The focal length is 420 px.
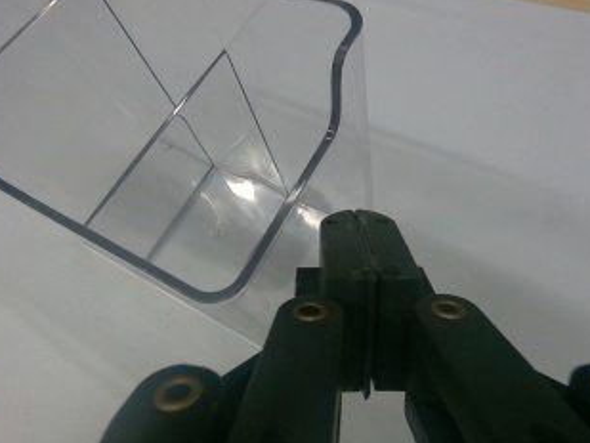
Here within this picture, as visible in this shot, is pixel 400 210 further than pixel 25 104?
No

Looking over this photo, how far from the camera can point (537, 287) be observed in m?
0.140

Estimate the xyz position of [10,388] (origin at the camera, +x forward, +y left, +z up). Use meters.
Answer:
(0.168, 0.112, -0.066)

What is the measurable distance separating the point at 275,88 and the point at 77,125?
0.362 feet

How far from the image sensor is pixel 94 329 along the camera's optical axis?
6.75 inches

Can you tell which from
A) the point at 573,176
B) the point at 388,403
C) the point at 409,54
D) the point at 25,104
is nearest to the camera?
the point at 388,403

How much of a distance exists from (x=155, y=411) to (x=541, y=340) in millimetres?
128

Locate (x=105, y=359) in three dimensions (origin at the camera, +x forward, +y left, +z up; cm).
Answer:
(16.5, 7.3, -5.4)

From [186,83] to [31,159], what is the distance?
0.090 metres

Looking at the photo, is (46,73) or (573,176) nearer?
(573,176)

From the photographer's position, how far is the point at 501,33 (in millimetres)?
193

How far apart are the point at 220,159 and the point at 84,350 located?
98 millimetres

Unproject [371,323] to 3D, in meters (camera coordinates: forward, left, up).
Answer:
(0.077, -0.014, -0.019)

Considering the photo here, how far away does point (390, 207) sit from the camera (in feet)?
0.546

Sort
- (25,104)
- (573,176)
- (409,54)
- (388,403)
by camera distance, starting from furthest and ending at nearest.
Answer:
1. (25,104)
2. (409,54)
3. (573,176)
4. (388,403)

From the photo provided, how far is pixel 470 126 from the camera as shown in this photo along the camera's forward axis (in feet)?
0.571

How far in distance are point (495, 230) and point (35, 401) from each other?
0.187 meters

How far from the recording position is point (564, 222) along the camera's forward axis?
0.484ft

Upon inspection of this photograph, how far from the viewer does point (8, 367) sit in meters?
0.173

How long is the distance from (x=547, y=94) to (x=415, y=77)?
57 millimetres

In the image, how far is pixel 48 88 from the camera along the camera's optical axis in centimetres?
24.8

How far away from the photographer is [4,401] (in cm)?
16.6

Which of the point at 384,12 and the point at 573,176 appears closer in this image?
the point at 573,176
